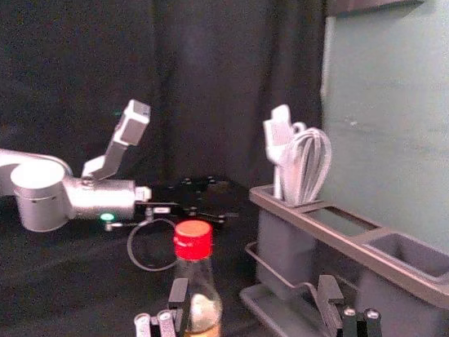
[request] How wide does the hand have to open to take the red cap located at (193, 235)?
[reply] ~2.9 cm
